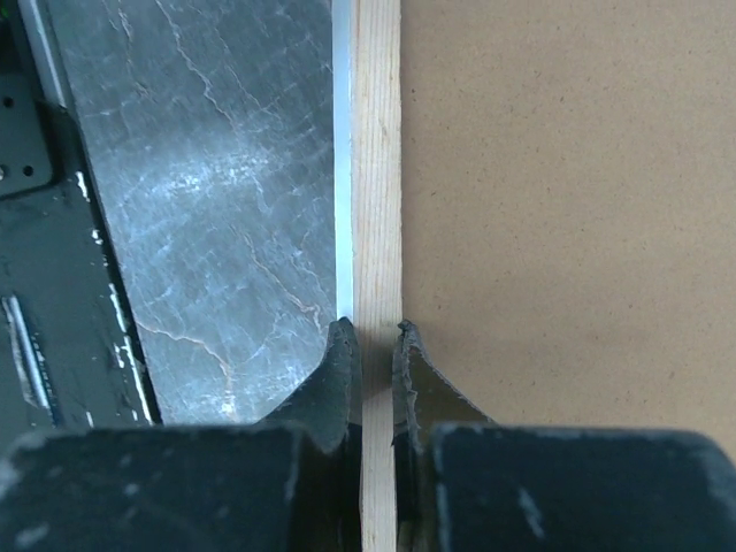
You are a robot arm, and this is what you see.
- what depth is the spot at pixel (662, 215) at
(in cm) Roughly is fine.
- around 18 cm
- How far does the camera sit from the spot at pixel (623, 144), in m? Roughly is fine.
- around 0.17 m
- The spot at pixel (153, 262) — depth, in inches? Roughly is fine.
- around 12 in
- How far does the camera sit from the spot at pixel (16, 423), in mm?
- around 319 mm
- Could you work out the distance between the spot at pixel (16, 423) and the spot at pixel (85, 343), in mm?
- around 70 mm
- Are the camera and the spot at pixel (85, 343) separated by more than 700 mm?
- no
